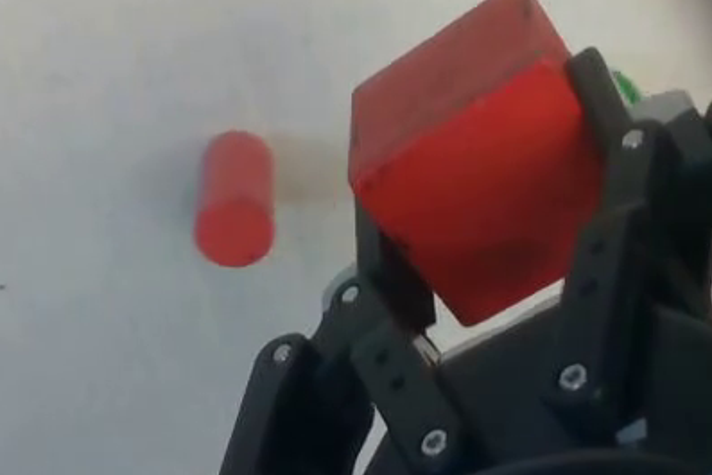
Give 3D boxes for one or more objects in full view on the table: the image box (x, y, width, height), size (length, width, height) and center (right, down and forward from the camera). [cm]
red cylinder: [194, 131, 80, 136]; [2.8, 2.5, 6.0]; [-4.5, -1.7, 41.4] cm

